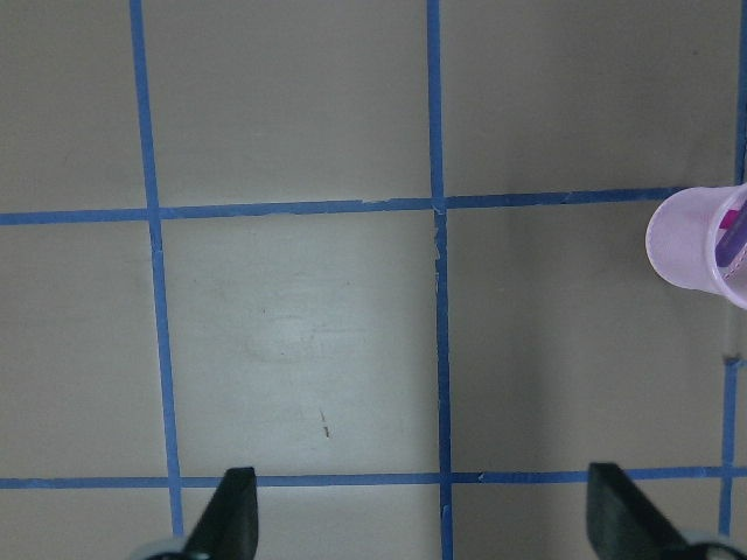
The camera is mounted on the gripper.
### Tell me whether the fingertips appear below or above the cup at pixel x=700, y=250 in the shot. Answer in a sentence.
In the shot, the fingertips are below the cup at pixel x=700, y=250.

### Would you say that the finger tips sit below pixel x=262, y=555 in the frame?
No.

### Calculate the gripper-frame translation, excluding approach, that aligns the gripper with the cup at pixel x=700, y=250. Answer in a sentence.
Move 20.2 centimetres right and 5.6 centimetres up.

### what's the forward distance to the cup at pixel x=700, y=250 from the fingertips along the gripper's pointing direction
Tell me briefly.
20.9 centimetres forward.

